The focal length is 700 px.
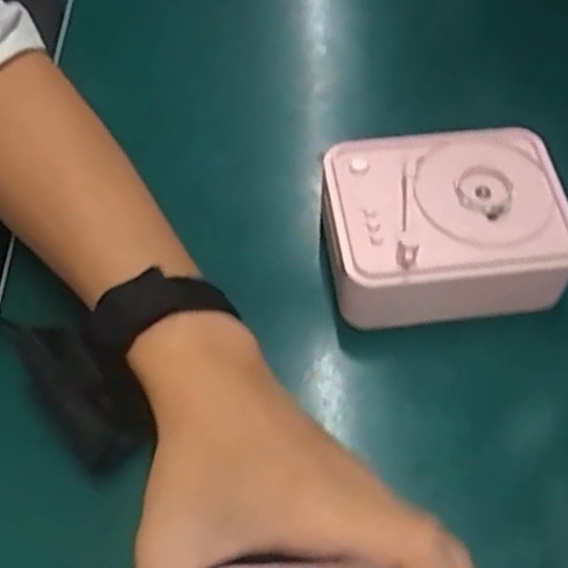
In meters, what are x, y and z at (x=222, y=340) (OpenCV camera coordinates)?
(-0.026, 0.026, 0.311)

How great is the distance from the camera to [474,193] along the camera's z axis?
0.373m

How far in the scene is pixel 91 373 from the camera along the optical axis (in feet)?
1.031

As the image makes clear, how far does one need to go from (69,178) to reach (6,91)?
2.28 inches

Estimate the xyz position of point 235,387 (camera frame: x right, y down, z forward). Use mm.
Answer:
(-19, 45, 293)

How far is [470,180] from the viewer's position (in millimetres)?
377

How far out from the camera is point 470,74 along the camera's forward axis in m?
1.031

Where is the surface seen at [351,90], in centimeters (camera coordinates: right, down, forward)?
(11.8, -31.8, 120.1)

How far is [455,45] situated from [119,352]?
85.3 centimetres

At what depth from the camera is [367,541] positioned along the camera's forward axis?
0.232 m

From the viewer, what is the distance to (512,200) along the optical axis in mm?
366

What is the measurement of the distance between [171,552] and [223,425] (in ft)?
0.175

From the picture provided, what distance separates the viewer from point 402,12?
3.404 ft

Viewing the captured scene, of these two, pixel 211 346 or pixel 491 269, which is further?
pixel 491 269

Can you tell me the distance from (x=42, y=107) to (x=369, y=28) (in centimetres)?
82.8

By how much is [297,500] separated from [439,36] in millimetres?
907

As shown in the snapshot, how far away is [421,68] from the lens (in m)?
1.088

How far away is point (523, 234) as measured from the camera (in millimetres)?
356

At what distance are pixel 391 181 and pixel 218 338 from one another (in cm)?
13.2
